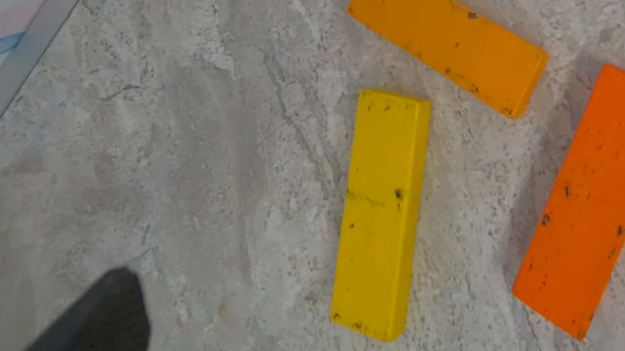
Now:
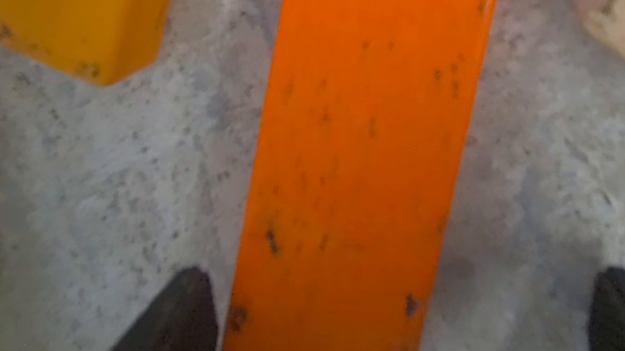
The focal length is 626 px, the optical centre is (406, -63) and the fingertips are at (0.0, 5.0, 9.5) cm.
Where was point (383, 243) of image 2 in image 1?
[612, 202]
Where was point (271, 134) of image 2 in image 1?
[574, 148]
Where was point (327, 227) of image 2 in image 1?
[590, 190]
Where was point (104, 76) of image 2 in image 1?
[512, 115]
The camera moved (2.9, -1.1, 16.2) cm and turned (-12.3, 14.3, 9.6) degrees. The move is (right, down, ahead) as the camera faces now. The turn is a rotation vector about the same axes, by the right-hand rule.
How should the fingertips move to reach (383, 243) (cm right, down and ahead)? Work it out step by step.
Match in image 1: (612, 202)
Lens distortion: small, but non-square pixels can throw off triangulation
Depth by eye ≈ 8.7 cm
Right of the camera ≈ -0.3 cm
Down from the camera ≈ 4.0 cm
From the fingertips = (right, down, depth) − fingertips = (-0.3, 4.0, 8.7) − (0.0, 5.0, 9.5) = (-0.3, -1.0, -0.8) cm
Between the fingers? maybe
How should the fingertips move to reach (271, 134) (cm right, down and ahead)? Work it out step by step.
Match in image 1: (574, 148)
Lens distortion: small
Without the rotation = (574, 148) rotated by (12.3, -14.3, -9.6) degrees = (430, -14)
Shift in x = 430 − 271 = 159 px
Pixels from centre = 430 − 406 = 24 px
Depth = (focal length × move right − pixels from centre × move ahead) ÷ shift = (626 × 2.9 − 24 × 16.2) ÷ 159 = (1815.4 − 388.8) ÷ 159 = 1426.6 ÷ 159 = 9.0 cm
Right of the camera ≈ -1.9 cm
Down from the camera ≈ 2.6 cm
From the fingertips = (right, down, depth) − fingertips = (-1.9, 2.6, 9.0) − (0.0, 5.0, 9.5) = (-1.9, -2.4, -0.5) cm
Between the fingers? no
